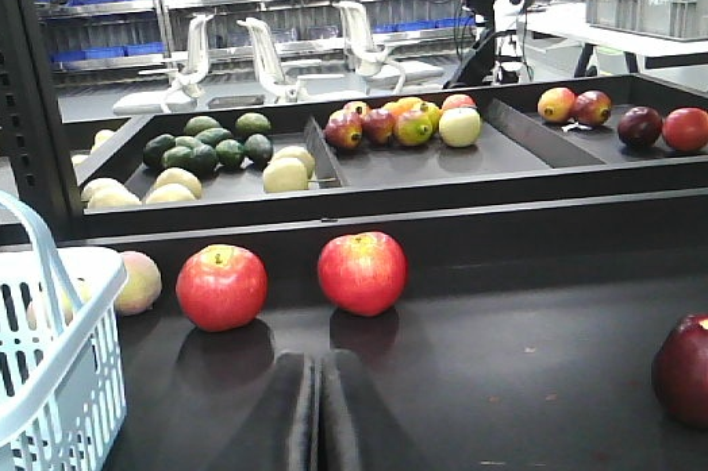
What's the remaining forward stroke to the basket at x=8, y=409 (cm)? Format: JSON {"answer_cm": 20}
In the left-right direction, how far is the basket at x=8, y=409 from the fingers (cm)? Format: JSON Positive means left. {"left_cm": 16}
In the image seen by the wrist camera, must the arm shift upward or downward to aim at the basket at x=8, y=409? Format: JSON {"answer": "down"}
